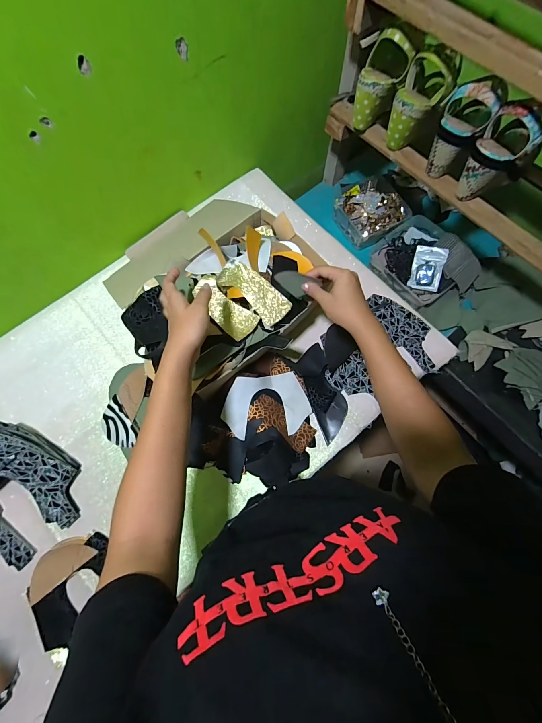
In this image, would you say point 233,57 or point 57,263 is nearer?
point 233,57

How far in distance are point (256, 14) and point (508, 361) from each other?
2.720 feet

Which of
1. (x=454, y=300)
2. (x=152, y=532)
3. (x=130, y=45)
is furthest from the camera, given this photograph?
(x=454, y=300)

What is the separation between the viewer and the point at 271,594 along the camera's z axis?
192 millimetres

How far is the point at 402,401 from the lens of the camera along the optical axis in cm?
38.9

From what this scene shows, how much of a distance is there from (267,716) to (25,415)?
0.63m

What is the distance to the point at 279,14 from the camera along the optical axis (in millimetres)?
518

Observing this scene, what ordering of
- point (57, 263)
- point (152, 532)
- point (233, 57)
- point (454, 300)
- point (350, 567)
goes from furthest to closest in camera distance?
point (454, 300), point (57, 263), point (233, 57), point (152, 532), point (350, 567)

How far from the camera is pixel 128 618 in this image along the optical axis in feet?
0.73

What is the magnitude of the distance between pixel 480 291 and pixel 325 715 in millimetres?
868

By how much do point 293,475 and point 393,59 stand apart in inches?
31.30

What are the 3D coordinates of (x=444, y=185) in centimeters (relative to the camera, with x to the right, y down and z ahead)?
(32.7, -33.1, 57.9)

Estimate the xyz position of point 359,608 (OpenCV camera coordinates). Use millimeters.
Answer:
(51, 142, 177)

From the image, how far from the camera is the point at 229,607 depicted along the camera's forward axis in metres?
0.19

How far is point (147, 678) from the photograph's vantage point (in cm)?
17.5

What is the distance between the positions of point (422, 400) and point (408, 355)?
24.7 centimetres

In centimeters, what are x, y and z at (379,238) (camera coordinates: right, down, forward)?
(27.9, -31.6, 79.2)

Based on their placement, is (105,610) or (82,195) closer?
(105,610)

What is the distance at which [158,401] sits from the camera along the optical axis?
341 mm

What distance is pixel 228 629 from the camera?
17.5cm

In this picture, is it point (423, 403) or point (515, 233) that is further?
point (515, 233)

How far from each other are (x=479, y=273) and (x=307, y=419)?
1.929 ft

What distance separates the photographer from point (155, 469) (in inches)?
12.62
